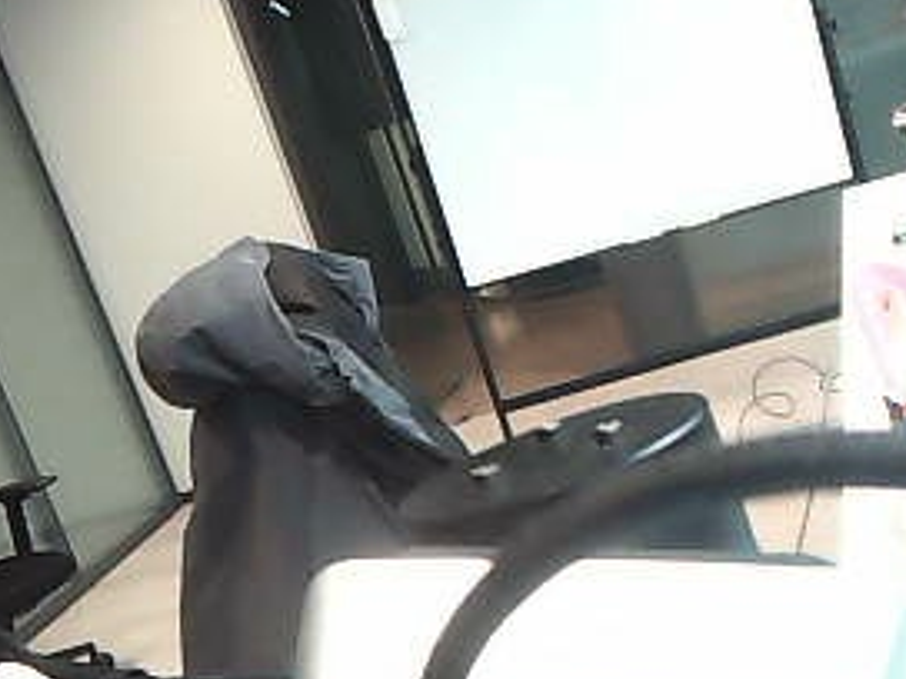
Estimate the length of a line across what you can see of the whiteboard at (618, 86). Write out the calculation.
Real size ~ 118.2 cm
Edges: (425, 151), (814, 21)
Size in pixels = sqrt((814 - 425)**2 + (151 - 21)**2) = 410 px
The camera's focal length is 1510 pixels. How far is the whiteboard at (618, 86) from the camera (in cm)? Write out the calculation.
Distance from the camera = focal length * real size / size in pixels = 1510 * 118.2 / 410 = 435.3 cm
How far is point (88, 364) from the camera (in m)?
5.79
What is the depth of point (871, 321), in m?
1.85
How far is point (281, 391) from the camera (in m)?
1.61
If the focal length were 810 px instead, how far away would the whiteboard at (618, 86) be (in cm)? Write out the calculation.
Distance from the camera = focal length * real size / size in pixels = 810 * 118.2 / 410 = 233.5 cm
